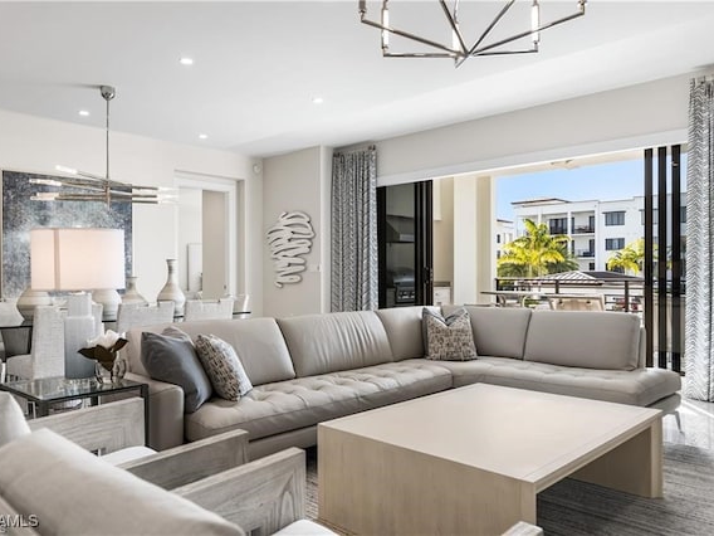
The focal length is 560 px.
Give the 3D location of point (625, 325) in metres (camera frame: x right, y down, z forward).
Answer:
(1.83, 0.39, 3.82)

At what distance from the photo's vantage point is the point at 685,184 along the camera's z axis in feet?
16.5

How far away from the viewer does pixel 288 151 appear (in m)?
7.55

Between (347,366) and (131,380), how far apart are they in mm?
1595

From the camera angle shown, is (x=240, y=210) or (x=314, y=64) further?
(x=240, y=210)

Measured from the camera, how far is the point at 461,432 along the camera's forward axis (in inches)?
92.1

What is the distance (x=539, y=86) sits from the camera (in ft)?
16.4

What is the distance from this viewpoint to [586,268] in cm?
1199

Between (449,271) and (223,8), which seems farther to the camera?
(449,271)

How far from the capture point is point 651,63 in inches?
176

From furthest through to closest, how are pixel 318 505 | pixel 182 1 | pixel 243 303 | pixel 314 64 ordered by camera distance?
pixel 243 303 → pixel 314 64 → pixel 182 1 → pixel 318 505

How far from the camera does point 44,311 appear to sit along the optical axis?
147 inches

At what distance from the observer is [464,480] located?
6.37ft

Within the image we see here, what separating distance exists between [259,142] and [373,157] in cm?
144

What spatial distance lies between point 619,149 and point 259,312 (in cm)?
500

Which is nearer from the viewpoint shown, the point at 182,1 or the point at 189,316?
the point at 182,1

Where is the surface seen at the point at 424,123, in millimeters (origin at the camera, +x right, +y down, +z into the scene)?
(757, -1621, 6302)

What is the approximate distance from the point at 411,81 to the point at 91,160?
367 cm

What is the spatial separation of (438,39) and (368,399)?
8.12ft

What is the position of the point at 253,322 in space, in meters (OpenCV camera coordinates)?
(-0.67, 0.35, 3.59)

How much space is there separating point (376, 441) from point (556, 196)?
376 inches

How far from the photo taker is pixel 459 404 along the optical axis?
2.82 meters

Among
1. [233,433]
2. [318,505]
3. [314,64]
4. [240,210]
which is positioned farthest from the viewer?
[240,210]
